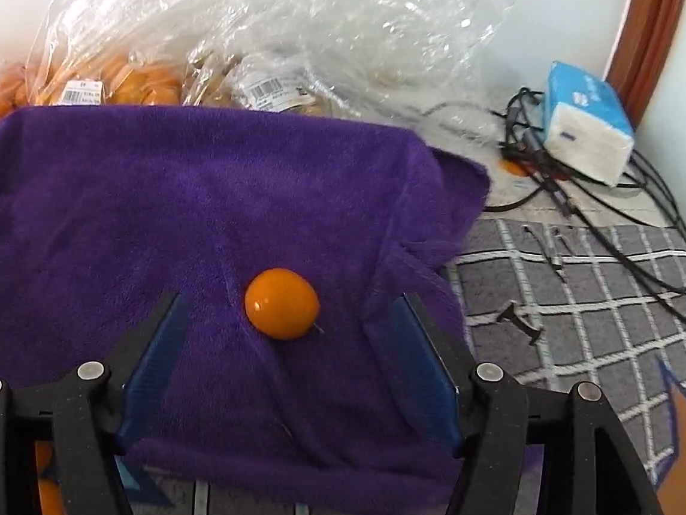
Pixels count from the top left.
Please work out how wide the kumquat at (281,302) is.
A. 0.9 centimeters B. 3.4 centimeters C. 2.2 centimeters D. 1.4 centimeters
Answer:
B
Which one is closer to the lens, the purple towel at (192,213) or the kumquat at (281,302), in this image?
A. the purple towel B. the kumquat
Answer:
B
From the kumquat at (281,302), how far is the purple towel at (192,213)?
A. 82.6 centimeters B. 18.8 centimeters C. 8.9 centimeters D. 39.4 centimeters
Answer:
C
